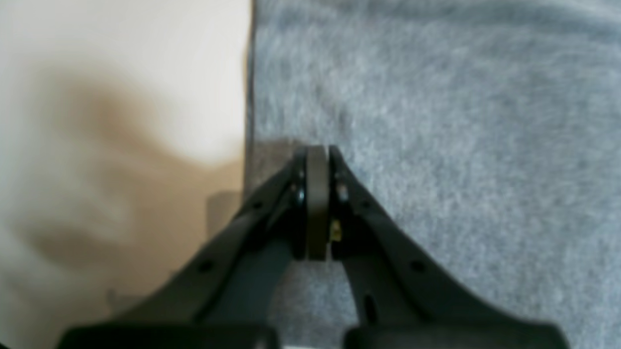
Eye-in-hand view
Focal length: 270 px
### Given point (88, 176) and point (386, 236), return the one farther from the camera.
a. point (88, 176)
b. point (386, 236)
a

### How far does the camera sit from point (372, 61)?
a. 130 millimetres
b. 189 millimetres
a

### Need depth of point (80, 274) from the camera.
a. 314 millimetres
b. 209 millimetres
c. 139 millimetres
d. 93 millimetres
c

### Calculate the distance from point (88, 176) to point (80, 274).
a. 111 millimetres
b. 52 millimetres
b

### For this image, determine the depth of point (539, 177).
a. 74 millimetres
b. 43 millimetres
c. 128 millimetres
c

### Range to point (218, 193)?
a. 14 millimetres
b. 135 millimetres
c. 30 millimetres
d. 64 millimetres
b

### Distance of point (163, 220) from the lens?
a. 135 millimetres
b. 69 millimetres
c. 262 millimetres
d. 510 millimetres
a

